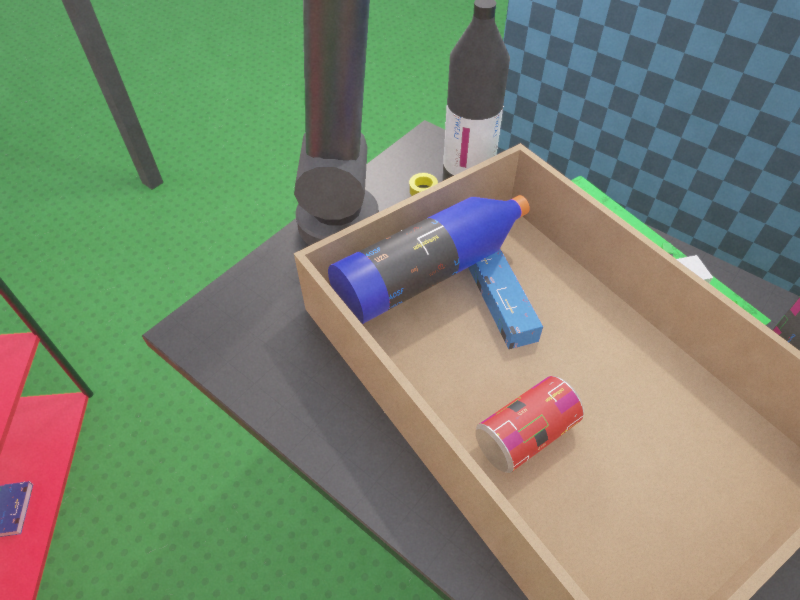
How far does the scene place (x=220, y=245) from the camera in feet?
6.55

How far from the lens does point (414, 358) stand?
83.2cm

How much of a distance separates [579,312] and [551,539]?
33.3cm

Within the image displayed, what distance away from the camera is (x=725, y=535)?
2.236ft

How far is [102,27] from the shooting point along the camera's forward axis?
2.90 metres

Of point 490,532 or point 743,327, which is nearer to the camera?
point 490,532

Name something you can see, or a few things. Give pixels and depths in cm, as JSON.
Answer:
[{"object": "box", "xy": [506, 301], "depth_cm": 84.6}]

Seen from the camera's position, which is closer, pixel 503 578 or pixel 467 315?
pixel 503 578

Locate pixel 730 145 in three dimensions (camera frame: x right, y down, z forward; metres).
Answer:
(0.612, -0.286, 1.120)

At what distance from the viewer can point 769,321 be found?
87.0cm

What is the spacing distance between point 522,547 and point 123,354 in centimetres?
146.4

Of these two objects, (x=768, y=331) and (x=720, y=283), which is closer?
(x=768, y=331)

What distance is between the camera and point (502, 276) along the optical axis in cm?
87.5

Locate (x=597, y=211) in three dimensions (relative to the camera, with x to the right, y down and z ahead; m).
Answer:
(0.278, -0.124, 0.851)

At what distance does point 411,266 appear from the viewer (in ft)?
2.57

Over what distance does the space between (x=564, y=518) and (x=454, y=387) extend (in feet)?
0.69

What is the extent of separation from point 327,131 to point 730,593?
2.253ft

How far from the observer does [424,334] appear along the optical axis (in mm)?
857
